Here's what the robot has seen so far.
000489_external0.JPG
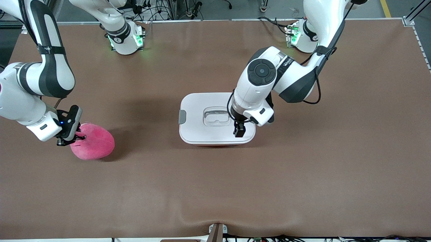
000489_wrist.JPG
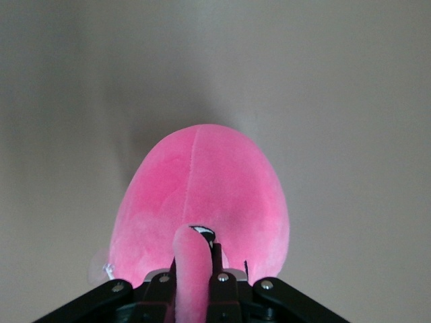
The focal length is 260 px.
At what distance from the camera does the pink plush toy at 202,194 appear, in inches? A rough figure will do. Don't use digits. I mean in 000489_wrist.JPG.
eight inches
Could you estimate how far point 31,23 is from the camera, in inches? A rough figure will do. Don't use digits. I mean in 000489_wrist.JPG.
thirteen inches
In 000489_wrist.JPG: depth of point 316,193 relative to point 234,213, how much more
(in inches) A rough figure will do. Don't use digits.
six inches
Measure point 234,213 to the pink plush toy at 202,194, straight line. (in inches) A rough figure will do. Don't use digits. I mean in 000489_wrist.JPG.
one inch
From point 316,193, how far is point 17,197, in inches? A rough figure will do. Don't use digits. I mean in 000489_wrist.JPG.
fifteen inches
